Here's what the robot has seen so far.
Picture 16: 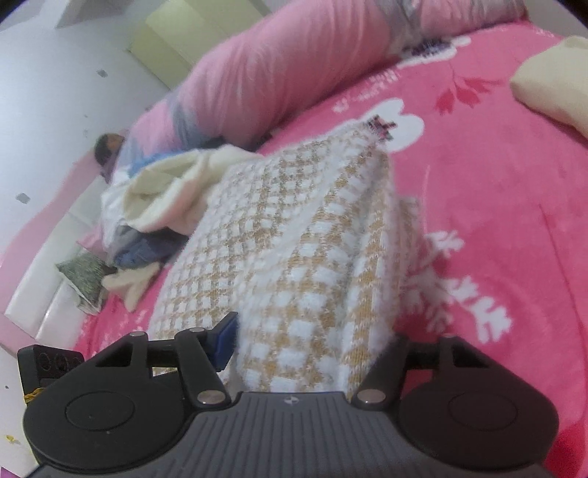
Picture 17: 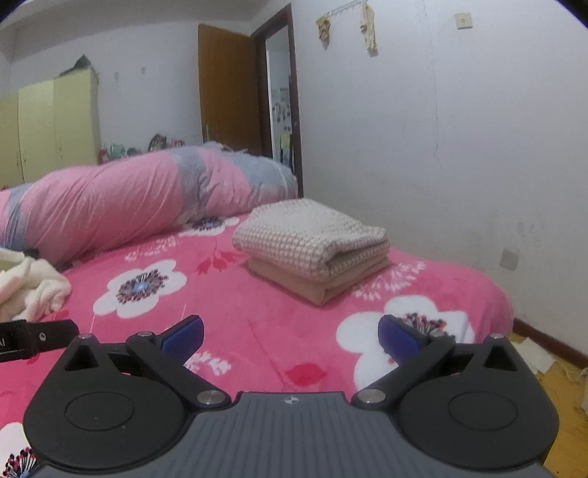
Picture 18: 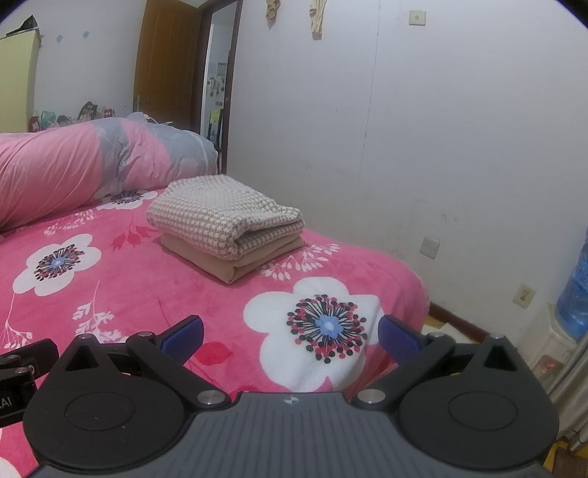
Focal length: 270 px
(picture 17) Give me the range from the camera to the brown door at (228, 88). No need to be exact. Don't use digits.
two hundred six centimetres

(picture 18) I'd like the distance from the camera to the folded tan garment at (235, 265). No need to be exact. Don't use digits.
forty-eight centimetres

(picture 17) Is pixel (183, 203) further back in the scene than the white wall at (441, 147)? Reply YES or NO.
NO

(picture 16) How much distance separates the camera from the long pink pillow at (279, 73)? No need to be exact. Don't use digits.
fifty-six centimetres

